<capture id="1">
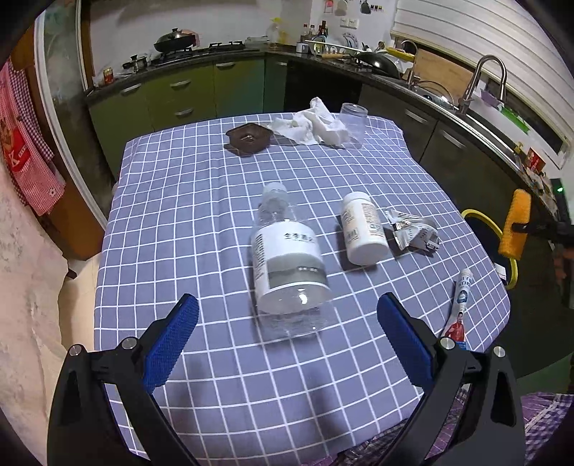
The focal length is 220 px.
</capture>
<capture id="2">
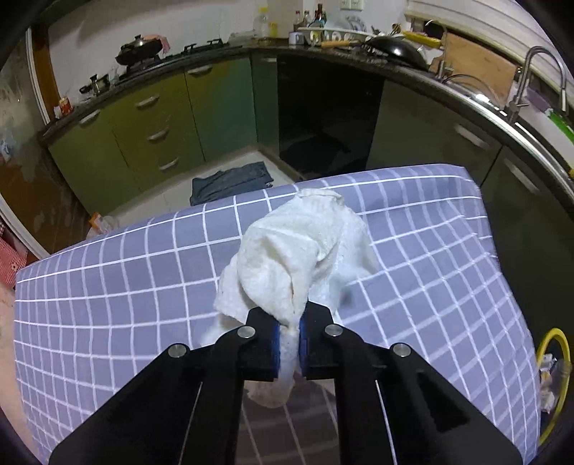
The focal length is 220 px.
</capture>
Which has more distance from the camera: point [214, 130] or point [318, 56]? Point [214, 130].
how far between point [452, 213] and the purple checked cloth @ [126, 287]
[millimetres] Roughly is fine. 326 mm.
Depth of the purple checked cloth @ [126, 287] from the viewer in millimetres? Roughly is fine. 143 mm.
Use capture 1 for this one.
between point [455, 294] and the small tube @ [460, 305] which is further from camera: Point [455, 294].
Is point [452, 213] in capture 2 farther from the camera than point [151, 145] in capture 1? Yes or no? No.
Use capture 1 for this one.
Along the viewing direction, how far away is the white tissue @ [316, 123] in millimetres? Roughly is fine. 397 mm.
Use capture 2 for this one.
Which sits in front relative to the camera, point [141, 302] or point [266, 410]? Point [266, 410].
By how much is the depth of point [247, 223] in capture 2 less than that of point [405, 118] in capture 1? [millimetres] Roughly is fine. 559 mm.
